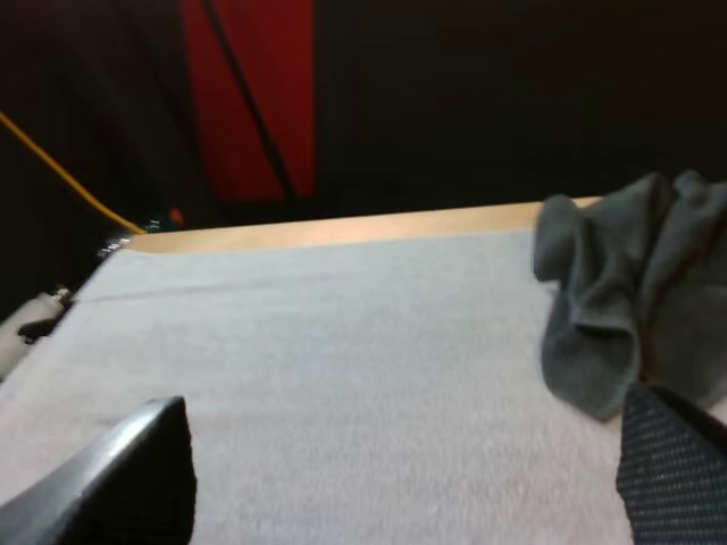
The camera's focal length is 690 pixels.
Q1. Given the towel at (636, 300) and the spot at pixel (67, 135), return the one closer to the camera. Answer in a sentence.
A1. Between the towel at (636, 300) and the spot at pixel (67, 135), the lens is nearest to the towel at (636, 300).

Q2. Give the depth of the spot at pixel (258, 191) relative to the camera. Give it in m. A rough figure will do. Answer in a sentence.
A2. The image puts the spot at pixel (258, 191) at a depth of 1.48 meters.

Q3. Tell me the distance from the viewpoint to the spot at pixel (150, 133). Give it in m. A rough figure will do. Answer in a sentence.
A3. The estimated depth of the spot at pixel (150, 133) from the camera is 1.41 meters.

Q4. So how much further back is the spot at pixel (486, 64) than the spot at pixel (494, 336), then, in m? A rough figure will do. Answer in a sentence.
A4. The spot at pixel (486, 64) is farther from the camera than the spot at pixel (494, 336) by 0.49 meters.

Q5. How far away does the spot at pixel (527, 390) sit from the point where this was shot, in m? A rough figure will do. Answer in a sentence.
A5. The range from the camera to the spot at pixel (527, 390) is 0.62 meters.

